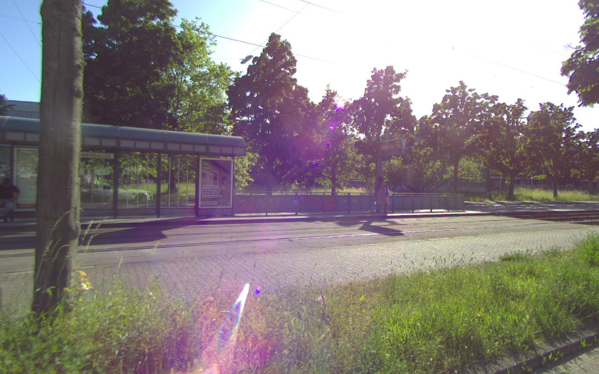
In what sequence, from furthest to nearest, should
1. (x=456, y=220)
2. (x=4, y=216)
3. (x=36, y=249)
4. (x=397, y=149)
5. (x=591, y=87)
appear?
1. (x=397, y=149)
2. (x=456, y=220)
3. (x=4, y=216)
4. (x=591, y=87)
5. (x=36, y=249)

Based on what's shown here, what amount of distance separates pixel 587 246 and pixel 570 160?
53200 millimetres

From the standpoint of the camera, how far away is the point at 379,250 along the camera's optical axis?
706cm

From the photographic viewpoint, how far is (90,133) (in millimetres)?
10833

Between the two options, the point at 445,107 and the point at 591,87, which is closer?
the point at 591,87

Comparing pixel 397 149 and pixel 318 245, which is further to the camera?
pixel 397 149

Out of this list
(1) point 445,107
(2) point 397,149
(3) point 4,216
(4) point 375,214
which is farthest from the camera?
(1) point 445,107

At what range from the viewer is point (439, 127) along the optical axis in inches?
1562

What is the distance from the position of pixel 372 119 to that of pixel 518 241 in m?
25.6

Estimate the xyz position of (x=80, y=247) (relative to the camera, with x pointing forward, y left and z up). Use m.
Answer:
(7.46, 4.48, -1.18)

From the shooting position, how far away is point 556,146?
5293cm

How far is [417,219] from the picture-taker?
14732 mm

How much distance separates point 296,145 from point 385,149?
14.6m

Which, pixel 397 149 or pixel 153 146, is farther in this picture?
pixel 397 149

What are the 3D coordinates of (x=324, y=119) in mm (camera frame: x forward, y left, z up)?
(34179, -2366, 6153)

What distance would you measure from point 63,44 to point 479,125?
42.3 meters

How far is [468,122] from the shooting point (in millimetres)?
38851

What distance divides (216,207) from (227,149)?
97.3 inches

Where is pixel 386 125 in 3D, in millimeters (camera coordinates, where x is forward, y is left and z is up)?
(38633, -9366, 6369)

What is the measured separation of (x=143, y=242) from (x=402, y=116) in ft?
98.7

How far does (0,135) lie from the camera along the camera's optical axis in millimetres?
9844

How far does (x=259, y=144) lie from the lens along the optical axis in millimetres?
28805

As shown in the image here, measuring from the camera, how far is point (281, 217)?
44.0ft
